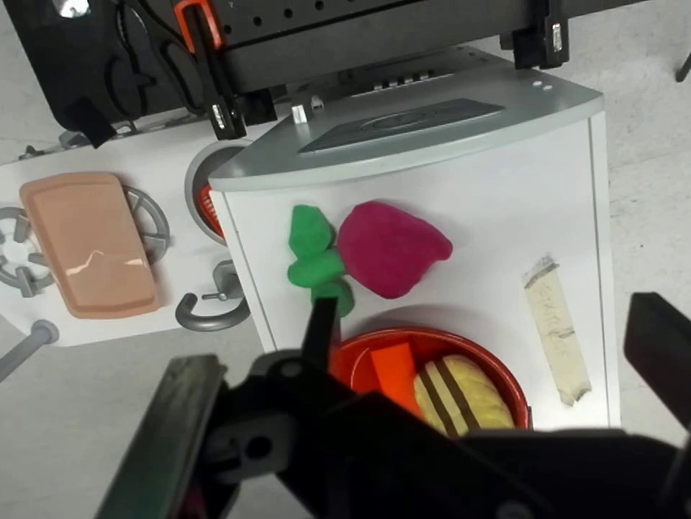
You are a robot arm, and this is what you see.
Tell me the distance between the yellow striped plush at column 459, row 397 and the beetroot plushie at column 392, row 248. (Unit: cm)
11.4
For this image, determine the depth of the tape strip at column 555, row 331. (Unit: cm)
37.5
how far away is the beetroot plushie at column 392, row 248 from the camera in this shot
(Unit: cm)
31.2
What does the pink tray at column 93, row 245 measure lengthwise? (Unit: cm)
22.3
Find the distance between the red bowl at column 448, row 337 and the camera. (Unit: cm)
34.5
